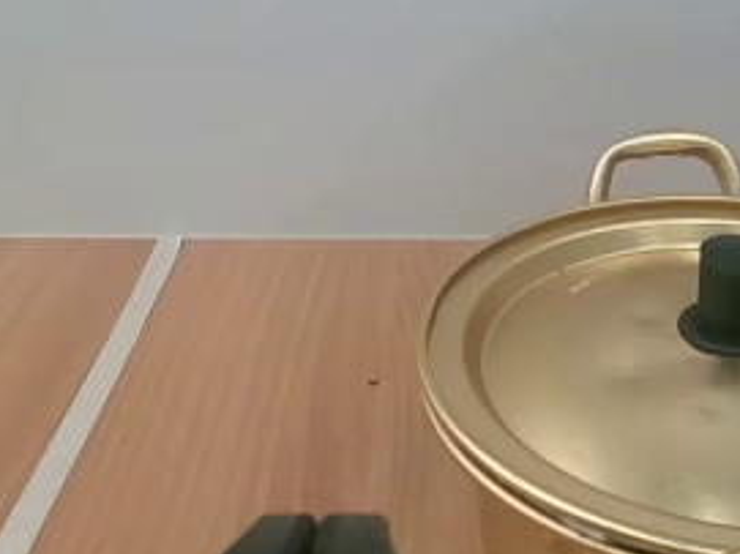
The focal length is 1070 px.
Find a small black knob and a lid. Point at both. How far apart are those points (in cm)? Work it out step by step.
Small black knob: at (727, 323), depth ≈ 27.2 cm
Lid: at (697, 377), depth ≈ 26.6 cm
Difference in the image plane ≈ 1.6 cm
Depth difference = 27.2 - 26.6 = 0.6 cm
Straight-line distance = √(difference in the image plane² + depth difference²) = √(1.6² + 0.6²) = 1.7 cm
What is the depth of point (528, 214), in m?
0.495
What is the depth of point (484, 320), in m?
0.305
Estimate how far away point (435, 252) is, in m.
0.489
